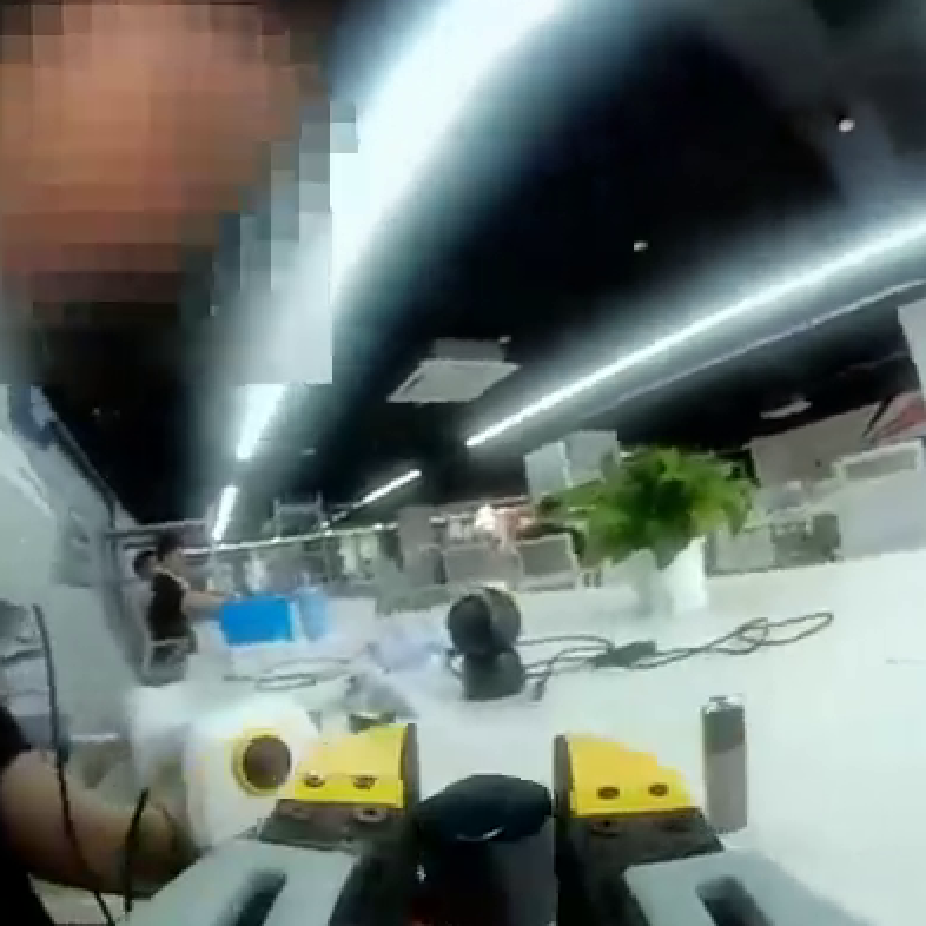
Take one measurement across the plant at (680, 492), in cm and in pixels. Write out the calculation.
True size ≈ 31.2 cm
Endpoints: (587, 539), (737, 464)
Apparent size = √((737 − 587)² + (539 − 464)²) = 168 px
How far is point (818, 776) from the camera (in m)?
0.23
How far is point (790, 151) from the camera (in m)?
2.01
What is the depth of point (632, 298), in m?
3.50
